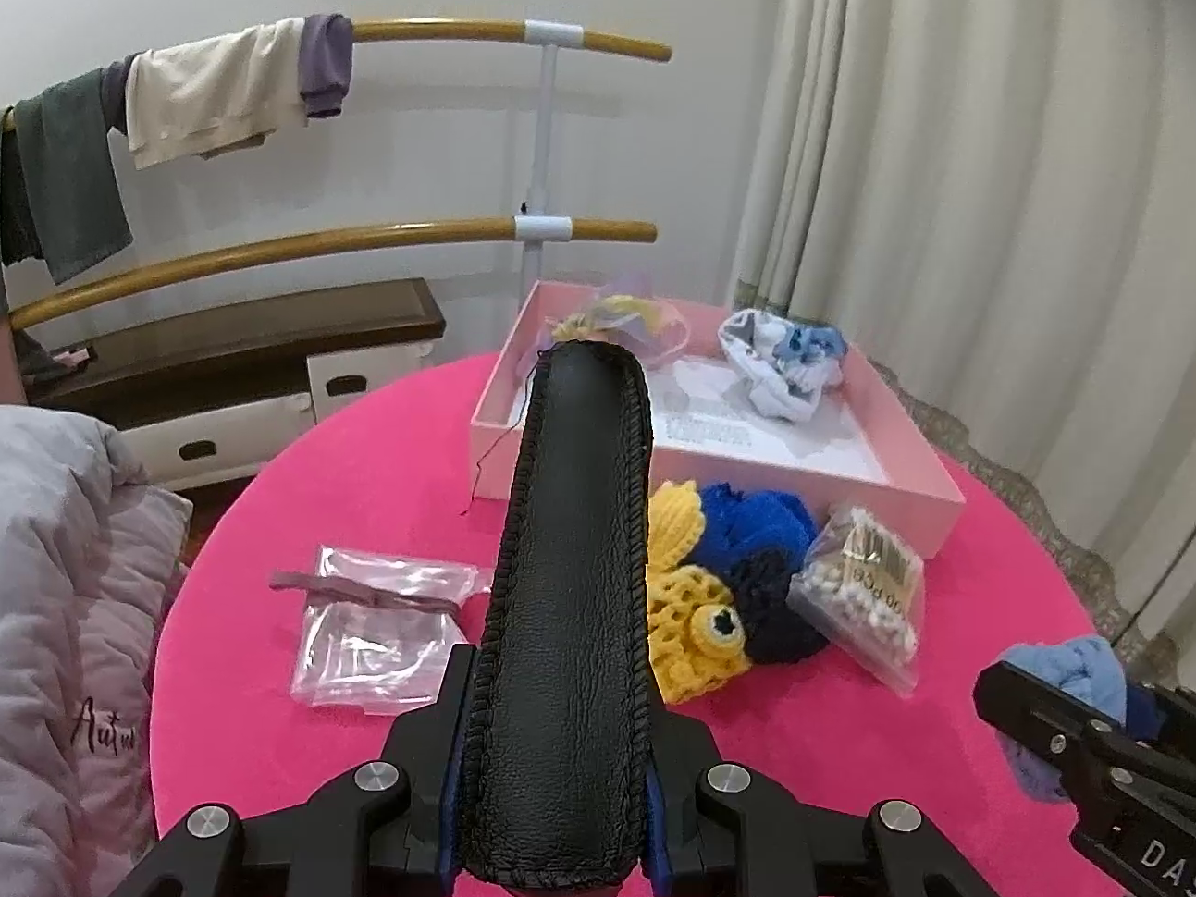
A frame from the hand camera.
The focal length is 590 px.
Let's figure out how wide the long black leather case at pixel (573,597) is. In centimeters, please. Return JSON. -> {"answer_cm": 2.8}
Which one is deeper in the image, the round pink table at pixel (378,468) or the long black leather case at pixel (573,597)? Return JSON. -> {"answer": "round pink table"}
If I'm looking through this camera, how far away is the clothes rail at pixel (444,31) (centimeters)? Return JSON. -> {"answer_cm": 95.9}
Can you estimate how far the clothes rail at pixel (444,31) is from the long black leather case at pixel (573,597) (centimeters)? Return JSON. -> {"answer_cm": 139.4}
